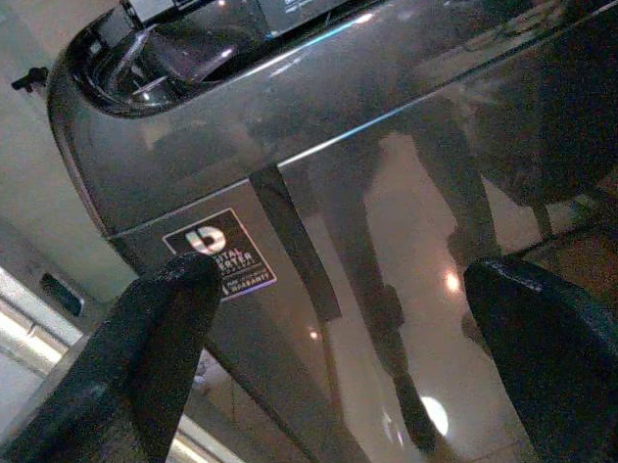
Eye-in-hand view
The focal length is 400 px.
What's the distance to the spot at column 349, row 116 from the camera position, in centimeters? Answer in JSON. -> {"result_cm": 20.8}
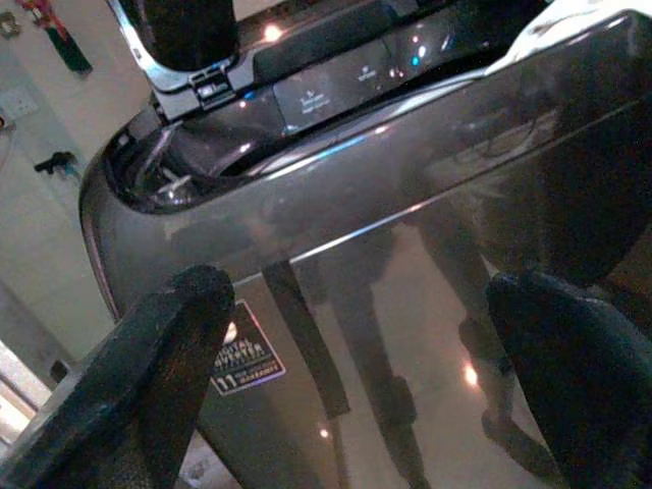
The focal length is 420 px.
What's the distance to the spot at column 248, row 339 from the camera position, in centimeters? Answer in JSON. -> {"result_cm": 25.4}
